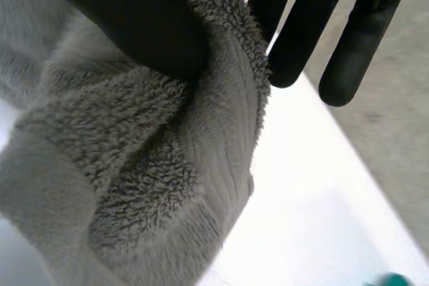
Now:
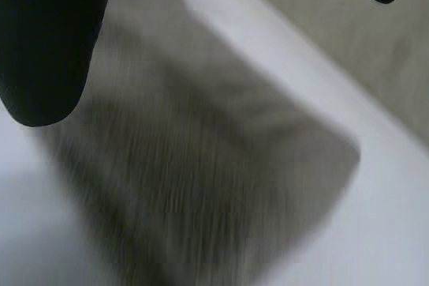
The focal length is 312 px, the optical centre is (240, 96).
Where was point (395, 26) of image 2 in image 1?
[336, 19]
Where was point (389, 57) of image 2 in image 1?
[326, 46]
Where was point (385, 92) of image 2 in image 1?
[317, 75]
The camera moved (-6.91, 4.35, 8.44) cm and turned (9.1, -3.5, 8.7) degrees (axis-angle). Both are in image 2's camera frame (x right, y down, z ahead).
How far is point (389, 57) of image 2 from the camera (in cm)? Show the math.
Match in image 1: (326, 46)
Lens distortion: small
With the camera's turn undone = (326, 46) rotated by (-9.1, 3.5, -8.7) degrees = (340, 81)
Disparity in x = 340 - 389 = -49 px
Pixels from centre = 340 - 240 = 100 px
Depth = (focal length · move right - pixels from centre · move ahead) / disparity = (312 · (-6.91) - 100 · 8.44) / (-49) = (-2155.92 - 844) / (-49) = -2999.92 / (-49) = 61.2 cm
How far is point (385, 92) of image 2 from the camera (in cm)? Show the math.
Match in image 1: (317, 75)
Lens distortion: small
With the camera's turn undone = (317, 75) rotated by (-9.1, 3.5, -8.7) degrees = (337, 111)
Disparity in x = 337 - 385 = -48 px
Pixels from centre = 337 - 240 = 97 px
Depth = (focal length · move right - pixels from centre · move ahead) / disparity = (312 · (-6.91) - 97 · 8.44) / (-48) = (-2155.92 - 818.68) / (-48) = -2974.6 / (-48) = 62.0 cm
